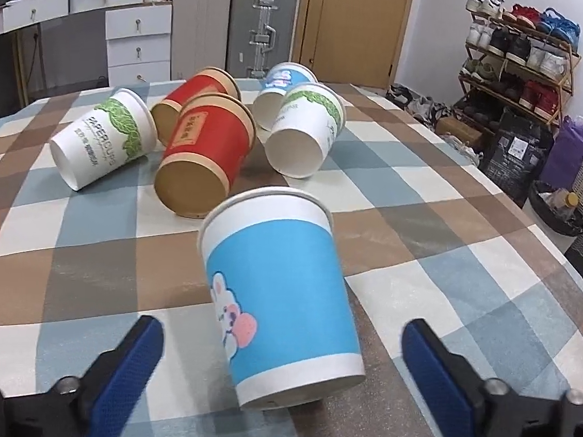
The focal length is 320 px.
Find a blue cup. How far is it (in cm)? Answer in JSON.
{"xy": [268, 248], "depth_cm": 12.6}
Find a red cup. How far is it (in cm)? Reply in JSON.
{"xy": [213, 136], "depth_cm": 21.4}
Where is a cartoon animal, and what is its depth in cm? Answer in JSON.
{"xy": [239, 327], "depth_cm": 11.5}
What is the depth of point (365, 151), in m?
0.357
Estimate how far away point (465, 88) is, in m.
1.648
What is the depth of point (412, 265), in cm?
22.1
